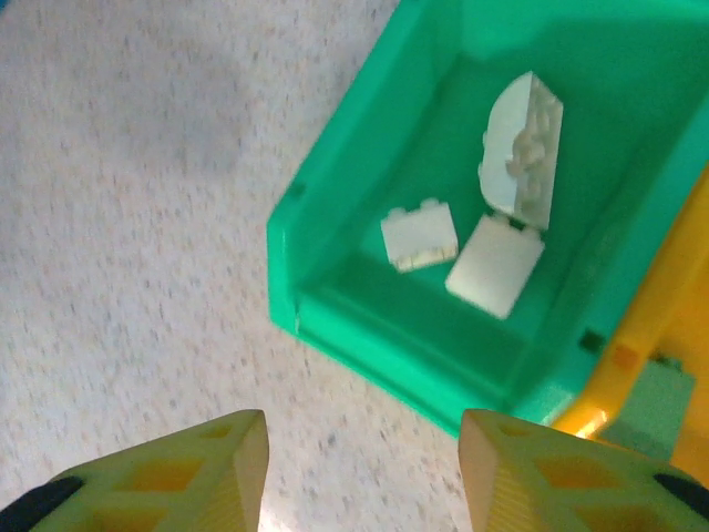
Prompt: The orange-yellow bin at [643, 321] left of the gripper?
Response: Nope.

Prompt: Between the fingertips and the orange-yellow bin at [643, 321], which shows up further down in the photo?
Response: The fingertips.

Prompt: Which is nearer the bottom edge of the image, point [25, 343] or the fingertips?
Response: The fingertips.

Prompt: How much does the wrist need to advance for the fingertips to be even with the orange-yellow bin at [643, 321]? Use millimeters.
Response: Around 40 mm.

